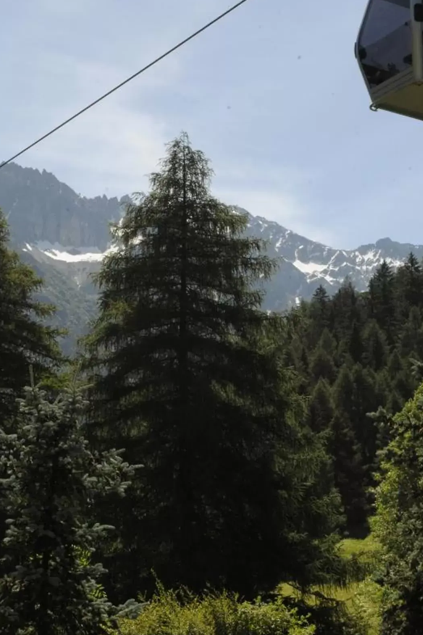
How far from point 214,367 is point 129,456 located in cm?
360

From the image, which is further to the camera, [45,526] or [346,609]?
[346,609]

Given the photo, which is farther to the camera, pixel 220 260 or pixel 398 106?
pixel 220 260

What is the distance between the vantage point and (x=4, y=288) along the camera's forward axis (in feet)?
109

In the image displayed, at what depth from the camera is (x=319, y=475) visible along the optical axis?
32528 millimetres

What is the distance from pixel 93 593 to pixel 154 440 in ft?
46.0

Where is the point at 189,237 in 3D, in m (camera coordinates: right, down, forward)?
(-0.66, -2.38, 29.11)

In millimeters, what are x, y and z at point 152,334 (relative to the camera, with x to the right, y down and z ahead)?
(-1765, 510, 29204)

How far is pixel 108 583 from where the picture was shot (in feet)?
83.6

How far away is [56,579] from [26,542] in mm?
650

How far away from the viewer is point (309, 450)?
1140 inches

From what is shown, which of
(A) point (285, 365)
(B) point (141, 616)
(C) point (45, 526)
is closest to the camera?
(C) point (45, 526)

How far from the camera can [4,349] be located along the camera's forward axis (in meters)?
32.6

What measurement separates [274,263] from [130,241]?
459 cm

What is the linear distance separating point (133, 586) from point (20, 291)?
12770 millimetres

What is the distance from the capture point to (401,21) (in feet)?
27.2

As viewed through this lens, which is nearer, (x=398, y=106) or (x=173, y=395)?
(x=398, y=106)

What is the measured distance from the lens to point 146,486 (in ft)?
87.7

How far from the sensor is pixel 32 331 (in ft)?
110

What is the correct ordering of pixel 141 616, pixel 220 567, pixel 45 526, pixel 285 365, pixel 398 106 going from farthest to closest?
pixel 285 365
pixel 220 567
pixel 141 616
pixel 45 526
pixel 398 106

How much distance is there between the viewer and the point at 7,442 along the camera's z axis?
13043mm

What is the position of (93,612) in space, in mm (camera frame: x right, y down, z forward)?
(-1584, 3938, 12692)

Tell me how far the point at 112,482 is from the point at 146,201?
17328 mm
